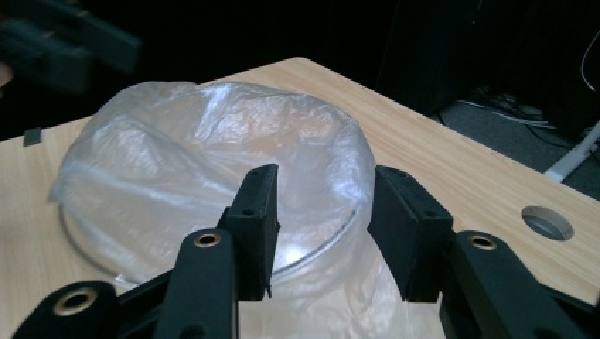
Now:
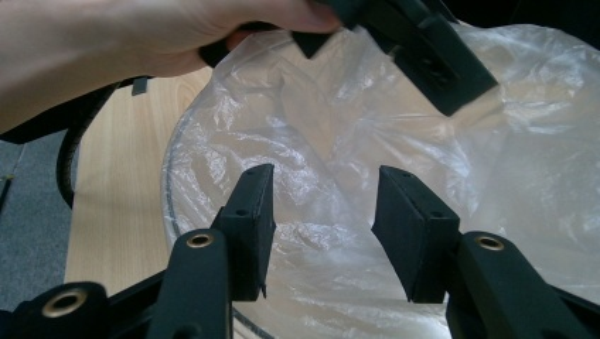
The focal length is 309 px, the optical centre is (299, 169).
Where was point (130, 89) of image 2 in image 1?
[21, 140]
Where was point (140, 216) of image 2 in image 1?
[42, 265]
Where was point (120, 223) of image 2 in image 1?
[17, 276]
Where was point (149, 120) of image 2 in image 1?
[46, 170]
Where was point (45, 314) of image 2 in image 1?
on the gripper
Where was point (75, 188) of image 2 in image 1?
out of view
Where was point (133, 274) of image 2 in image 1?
hidden
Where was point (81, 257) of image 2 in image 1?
out of view
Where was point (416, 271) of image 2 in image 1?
on the gripper
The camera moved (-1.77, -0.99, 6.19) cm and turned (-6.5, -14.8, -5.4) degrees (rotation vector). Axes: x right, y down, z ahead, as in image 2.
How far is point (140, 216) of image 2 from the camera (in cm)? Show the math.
Match in image 1: (42, 265)
Lens distortion: small
With the camera's turn undone = (42, 265) rotated by (6.5, 14.8, 5.4) degrees = (154, 199)
Shift in y = 199 - 216 = -17 px
Pixels from centre = 199 - 169 = 30 px
Depth = (focal length * move down - pixels from centre * move ahead) / shift = (309 * (-0.99) - 30 * 6.19) / (-17) = (-305.91 - 185.7) / (-17) = -491.61 / (-17) = 28.9 cm
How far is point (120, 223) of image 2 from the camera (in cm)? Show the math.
Match in image 1: (17, 276)
Lens distortion: small
With the camera's turn undone = (17, 276) rotated by (6.5, 14.8, 5.4) degrees = (137, 205)
Shift in y = 205 - 223 = -18 px
Pixels from centre = 205 - 169 = 36 px
Depth = (focal length * move down - pixels from centre * move ahead) / shift = (309 * (-0.99) - 36 * 6.19) / (-18) = (-305.91 - 222.84) / (-18) = -528.75 / (-18) = 29.4 cm
